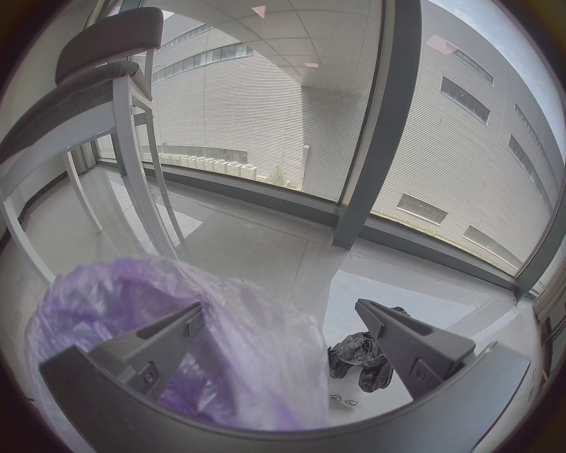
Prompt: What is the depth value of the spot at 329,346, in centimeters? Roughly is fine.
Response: 24

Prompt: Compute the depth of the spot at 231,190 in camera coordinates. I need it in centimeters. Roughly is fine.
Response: 59

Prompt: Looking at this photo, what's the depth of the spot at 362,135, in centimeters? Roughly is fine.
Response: 37

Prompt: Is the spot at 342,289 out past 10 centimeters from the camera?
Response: Yes

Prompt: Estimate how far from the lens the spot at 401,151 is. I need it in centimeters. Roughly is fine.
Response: 37

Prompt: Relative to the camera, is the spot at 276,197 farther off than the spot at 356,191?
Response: Yes

